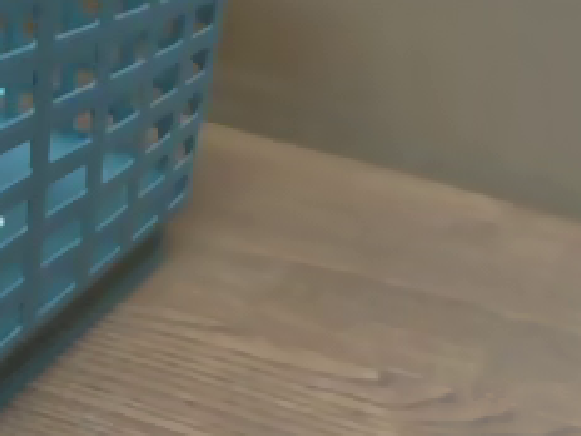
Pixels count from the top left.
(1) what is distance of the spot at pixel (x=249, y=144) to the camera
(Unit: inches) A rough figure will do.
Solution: 26
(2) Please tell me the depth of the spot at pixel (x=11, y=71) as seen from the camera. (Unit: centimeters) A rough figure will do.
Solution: 27
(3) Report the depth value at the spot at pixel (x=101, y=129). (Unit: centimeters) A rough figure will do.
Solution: 33
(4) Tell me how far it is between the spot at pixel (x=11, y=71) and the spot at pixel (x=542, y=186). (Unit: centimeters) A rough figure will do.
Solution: 44
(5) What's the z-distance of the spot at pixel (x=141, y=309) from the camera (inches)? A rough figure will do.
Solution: 17
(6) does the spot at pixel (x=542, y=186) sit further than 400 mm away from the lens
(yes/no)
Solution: yes
